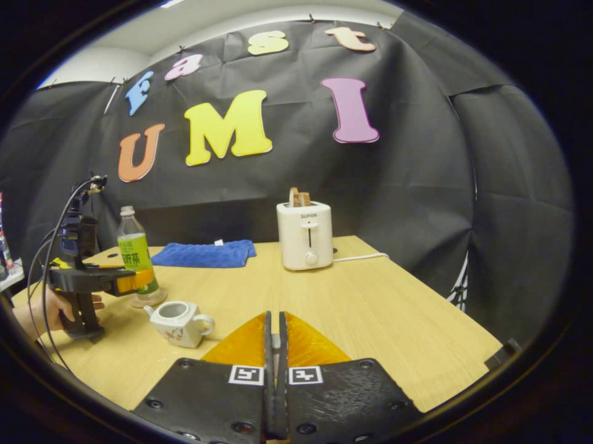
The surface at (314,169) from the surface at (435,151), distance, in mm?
462 mm
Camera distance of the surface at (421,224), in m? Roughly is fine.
0.58 m
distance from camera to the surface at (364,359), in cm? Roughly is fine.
6 cm
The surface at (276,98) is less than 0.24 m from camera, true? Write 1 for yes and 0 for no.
0
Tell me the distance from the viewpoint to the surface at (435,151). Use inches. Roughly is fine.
21 in
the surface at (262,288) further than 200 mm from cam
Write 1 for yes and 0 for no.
1
